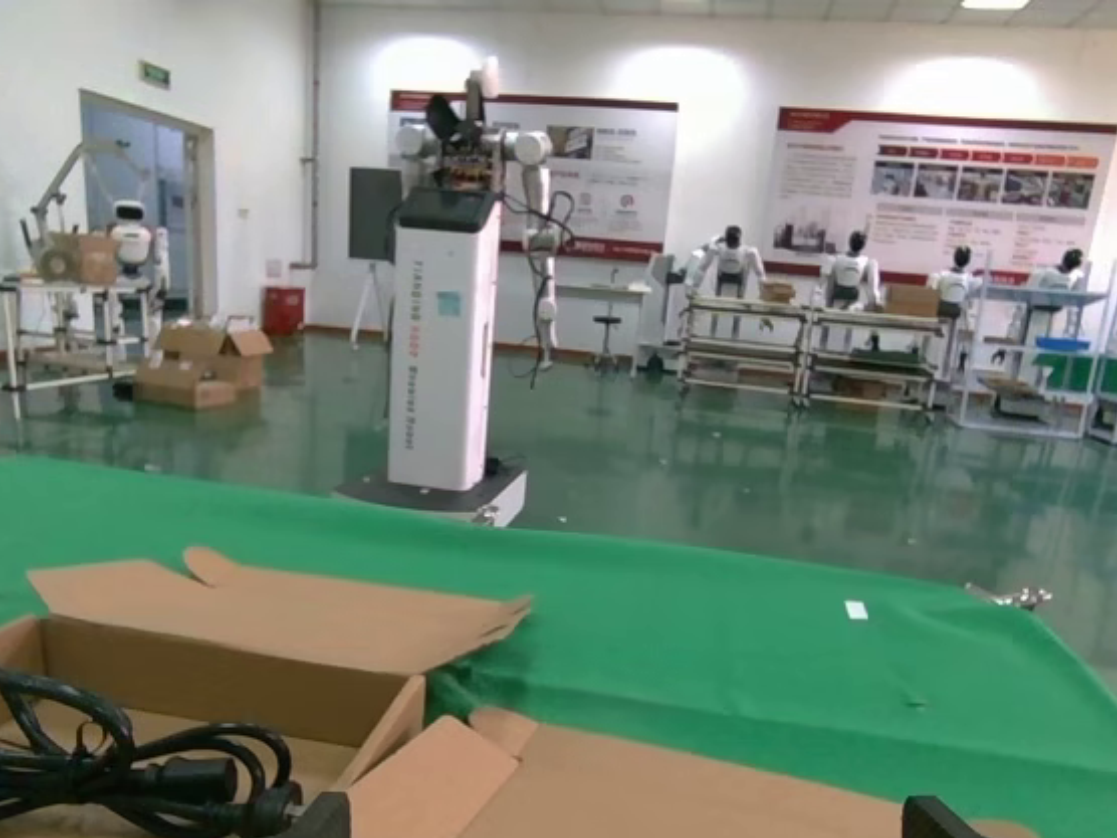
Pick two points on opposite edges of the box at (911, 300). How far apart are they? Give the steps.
Actual span ≈ 35.7 cm
Opposite edges: (887, 298), (937, 303)
Apparent span = √((937 - 887)² + (303 - 298)²) = 50 px
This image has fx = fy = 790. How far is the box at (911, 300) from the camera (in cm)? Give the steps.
Distance from the camera = focal length × actual span / apparent span = 790 × 35.7 / 50 = 564.1 cm
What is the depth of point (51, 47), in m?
4.883
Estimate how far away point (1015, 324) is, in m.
5.841
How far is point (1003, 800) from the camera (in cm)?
45.8
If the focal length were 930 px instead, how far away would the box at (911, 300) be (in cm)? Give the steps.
Distance from the camera = focal length × actual span / apparent span = 930 × 35.7 / 50 = 664.0 cm
